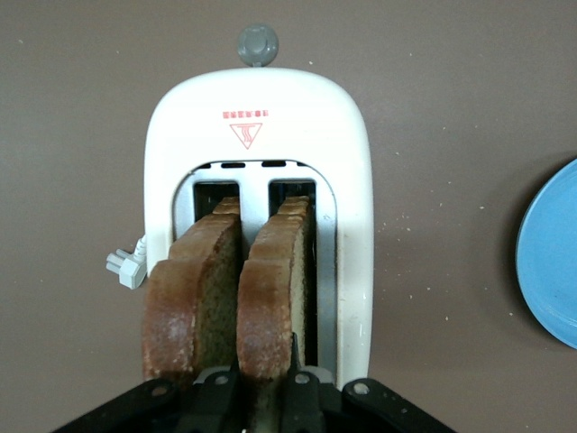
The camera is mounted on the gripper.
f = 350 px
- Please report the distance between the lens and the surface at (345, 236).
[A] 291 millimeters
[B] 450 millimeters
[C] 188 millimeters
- [C] 188 millimeters
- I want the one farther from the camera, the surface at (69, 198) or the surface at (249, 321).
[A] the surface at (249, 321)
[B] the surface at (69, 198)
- [B] the surface at (69, 198)
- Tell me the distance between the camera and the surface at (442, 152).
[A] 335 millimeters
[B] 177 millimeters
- [A] 335 millimeters
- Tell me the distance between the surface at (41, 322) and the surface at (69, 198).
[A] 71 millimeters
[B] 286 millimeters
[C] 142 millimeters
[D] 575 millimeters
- [C] 142 millimeters
